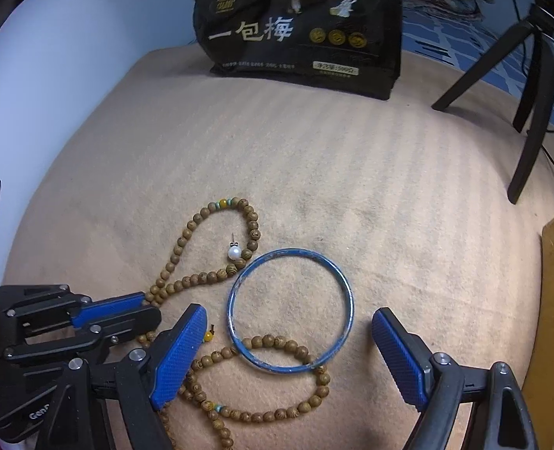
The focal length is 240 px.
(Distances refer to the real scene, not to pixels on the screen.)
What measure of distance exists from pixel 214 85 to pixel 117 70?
34.2cm

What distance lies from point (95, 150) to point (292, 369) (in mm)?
360

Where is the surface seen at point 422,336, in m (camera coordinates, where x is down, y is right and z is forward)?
(0.061, 0.080, 0.104)

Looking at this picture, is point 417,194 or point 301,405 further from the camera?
point 417,194

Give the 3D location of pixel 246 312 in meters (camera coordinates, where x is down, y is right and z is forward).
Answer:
(0.050, -0.018, 0.130)

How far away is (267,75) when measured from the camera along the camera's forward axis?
244 millimetres

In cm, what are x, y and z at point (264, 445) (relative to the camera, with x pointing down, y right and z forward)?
(12.1, -0.9, 9.1)

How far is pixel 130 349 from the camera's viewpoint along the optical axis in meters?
0.130

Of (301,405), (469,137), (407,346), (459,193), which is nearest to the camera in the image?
(407,346)

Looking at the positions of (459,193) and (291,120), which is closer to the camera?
(459,193)

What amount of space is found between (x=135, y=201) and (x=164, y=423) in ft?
0.594

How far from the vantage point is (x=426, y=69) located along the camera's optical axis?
21.8 cm

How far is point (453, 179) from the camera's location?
0.475ft

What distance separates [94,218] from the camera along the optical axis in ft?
0.639

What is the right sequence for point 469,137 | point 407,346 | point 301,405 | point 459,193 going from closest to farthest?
1. point 407,346
2. point 301,405
3. point 459,193
4. point 469,137

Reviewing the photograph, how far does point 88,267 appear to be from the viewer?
0.555 feet

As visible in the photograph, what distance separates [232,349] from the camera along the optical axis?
11.9 centimetres

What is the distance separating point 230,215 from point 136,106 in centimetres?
28.1

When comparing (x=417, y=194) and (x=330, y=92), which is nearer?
(x=417, y=194)

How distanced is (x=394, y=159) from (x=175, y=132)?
0.211 meters

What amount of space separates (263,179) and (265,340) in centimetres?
10.9

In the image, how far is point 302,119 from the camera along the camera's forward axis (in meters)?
0.196

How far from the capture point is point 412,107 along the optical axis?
18.7 centimetres
